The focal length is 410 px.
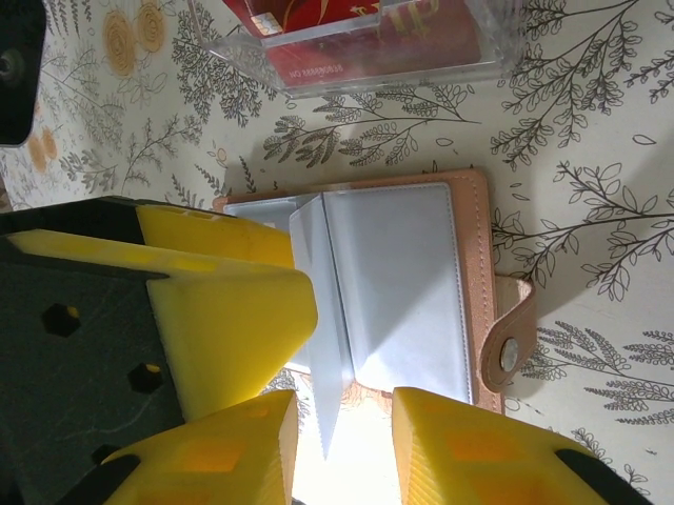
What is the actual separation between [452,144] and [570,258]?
57 millimetres

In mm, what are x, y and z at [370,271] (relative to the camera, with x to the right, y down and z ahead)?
(13, 9, 178)

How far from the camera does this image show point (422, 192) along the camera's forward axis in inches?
6.06

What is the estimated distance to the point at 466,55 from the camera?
5.30 inches

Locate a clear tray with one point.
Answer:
[421, 74]

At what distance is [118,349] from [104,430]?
17 mm

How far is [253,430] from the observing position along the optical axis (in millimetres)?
71

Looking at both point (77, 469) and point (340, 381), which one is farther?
point (340, 381)

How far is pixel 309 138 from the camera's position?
0.630 feet

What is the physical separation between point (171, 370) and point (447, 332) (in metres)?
0.115

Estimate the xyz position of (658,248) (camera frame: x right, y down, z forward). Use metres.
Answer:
(0.096, -0.001, 0.122)

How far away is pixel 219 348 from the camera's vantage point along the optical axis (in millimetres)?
80

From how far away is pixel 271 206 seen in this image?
0.202 metres

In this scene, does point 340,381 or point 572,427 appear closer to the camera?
point 572,427

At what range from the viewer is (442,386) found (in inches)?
6.74

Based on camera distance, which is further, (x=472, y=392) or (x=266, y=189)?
(x=266, y=189)

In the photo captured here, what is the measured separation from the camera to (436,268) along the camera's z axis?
6.23 inches

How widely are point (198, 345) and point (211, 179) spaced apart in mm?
188
